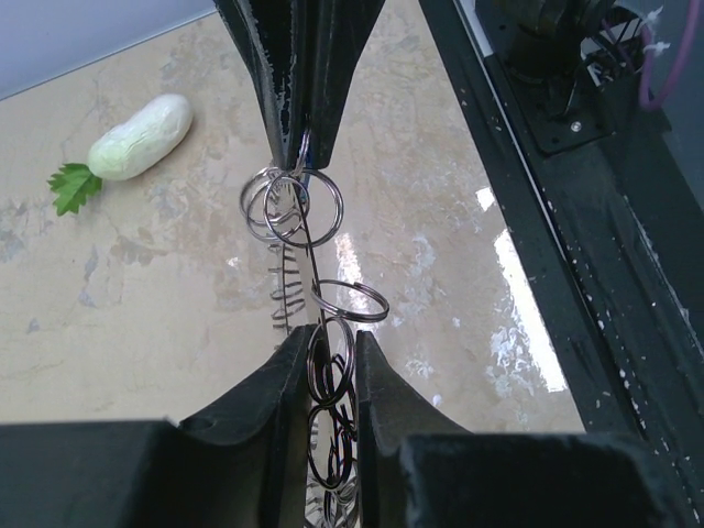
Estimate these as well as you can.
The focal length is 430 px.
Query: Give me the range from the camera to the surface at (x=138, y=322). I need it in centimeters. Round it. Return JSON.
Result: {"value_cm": 45}
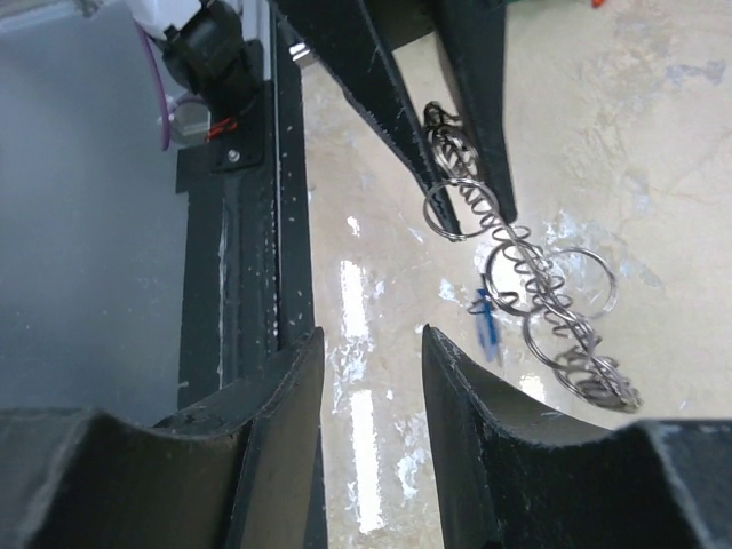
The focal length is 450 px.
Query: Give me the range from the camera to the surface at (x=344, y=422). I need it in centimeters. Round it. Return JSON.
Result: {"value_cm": 43}
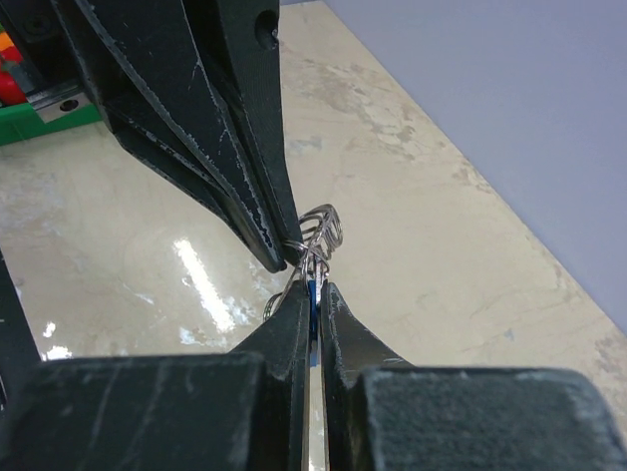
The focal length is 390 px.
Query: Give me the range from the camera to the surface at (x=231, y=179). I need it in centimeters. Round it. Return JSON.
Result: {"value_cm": 12}
